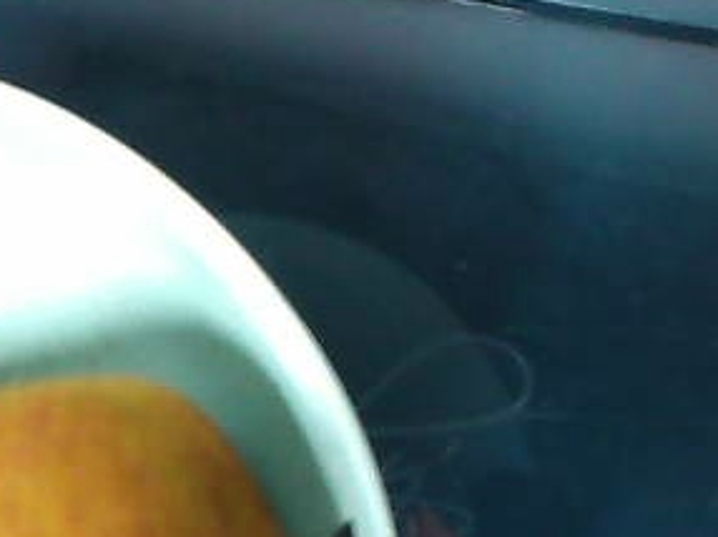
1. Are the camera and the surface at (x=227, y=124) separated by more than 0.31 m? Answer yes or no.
No.
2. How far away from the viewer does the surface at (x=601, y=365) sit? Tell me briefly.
Maybe 0.148 m.
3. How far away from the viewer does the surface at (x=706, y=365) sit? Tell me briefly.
Roughly 0.145 m.
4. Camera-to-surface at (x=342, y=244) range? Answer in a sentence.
The camera is 0.158 m from the surface at (x=342, y=244).
